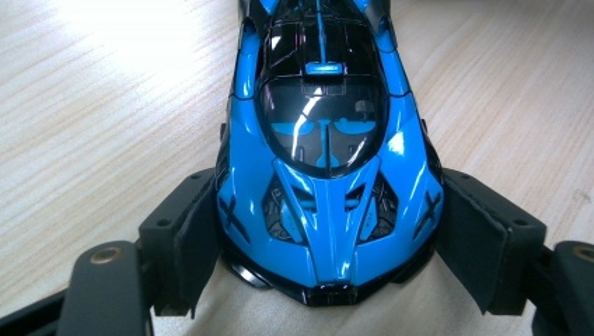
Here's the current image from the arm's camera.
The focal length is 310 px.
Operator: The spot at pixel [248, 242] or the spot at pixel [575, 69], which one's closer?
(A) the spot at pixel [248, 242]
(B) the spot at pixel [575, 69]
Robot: A
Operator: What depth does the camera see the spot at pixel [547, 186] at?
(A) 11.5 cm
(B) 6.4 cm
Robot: A
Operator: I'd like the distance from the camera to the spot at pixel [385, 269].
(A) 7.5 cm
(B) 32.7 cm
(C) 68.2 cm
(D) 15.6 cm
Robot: A
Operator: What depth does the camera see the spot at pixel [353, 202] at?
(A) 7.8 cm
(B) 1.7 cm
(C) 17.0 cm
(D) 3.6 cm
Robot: A
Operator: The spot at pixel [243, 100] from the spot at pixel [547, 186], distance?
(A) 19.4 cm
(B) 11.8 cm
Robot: B
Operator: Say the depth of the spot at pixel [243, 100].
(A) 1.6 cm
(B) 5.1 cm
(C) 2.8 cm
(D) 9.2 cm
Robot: D
